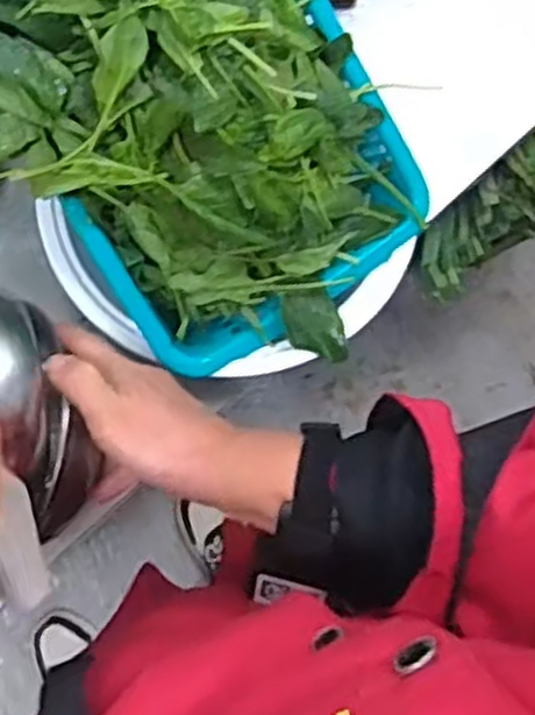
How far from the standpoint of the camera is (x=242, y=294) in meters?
0.55

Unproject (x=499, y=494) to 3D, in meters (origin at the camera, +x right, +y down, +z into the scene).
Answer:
(0.104, 0.059, 0.433)

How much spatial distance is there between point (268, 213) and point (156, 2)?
140 mm

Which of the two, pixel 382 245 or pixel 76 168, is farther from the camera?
pixel 382 245

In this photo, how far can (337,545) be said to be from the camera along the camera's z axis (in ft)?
1.46

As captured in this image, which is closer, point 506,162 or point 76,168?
point 76,168

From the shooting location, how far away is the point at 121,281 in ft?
1.75

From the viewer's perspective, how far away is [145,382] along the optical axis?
1.643 ft

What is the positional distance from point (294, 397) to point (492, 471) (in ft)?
3.59

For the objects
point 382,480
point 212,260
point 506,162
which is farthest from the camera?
point 506,162

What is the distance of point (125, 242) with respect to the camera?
53.1cm

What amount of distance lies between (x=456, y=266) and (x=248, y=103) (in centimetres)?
55.3

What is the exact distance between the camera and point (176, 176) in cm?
50.4

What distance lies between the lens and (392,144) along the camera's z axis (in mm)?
578

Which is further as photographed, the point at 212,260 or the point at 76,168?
the point at 212,260

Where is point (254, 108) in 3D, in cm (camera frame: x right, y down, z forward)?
(-0.7, -14.4, 48.4)

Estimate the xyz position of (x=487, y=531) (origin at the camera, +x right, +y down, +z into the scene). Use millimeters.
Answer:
(96, 74, 426)

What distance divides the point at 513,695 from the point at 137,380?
0.29 meters

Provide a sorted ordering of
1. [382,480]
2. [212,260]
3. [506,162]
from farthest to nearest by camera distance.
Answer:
[506,162], [212,260], [382,480]

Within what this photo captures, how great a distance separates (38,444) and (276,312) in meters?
0.17

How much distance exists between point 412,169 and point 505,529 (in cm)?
25.8

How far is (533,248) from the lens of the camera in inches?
63.77

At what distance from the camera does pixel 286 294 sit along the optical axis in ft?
1.88
